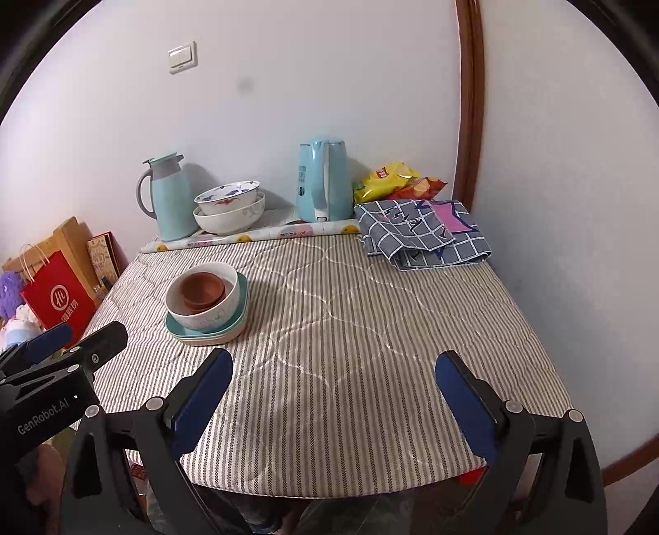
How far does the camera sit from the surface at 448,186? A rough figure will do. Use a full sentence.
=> The surface at 448,186 has a depth from the camera of 72 cm.
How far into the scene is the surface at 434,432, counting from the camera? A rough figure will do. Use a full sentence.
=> The distance from the camera to the surface at 434,432 comes out to 24 cm.
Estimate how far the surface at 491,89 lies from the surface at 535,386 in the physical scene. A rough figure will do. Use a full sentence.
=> The surface at 535,386 and the surface at 491,89 sit about 70 cm from each other.
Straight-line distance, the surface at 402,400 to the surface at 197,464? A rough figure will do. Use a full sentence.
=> The estimated distance from the surface at 197,464 to the surface at 402,400 is 26 cm.
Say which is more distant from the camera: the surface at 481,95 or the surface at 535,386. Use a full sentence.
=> For the surface at 481,95 versus the surface at 535,386, the deeper object is the surface at 481,95.
